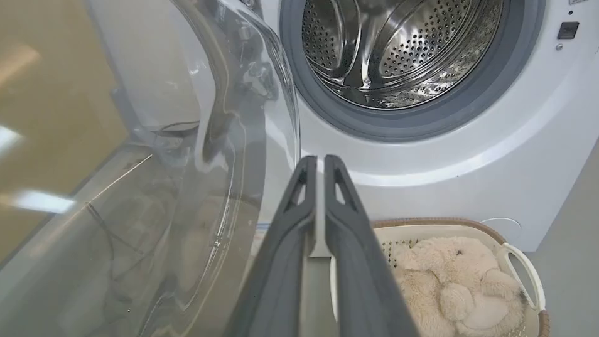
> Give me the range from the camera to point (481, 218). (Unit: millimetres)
Point (481, 218) is at a depth of 550 millimetres.
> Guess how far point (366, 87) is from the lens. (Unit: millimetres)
Point (366, 87) lies at roughly 809 millimetres from the camera.
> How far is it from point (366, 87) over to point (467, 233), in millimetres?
The distance from point (366, 87) to point (467, 233) is 451 millimetres.
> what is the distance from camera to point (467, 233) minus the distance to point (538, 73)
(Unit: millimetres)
Compared with point (538, 73), point (467, 233) is farther from the lens by 144 millimetres.
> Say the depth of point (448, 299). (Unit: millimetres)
Along the camera's viewing axis, point (448, 299) is 461 millimetres out.
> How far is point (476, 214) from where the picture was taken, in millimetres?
From where the picture was taken, point (476, 214) is about 545 millimetres away.
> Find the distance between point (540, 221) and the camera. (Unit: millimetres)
The distance from the camera to point (540, 221) is 543 millimetres.
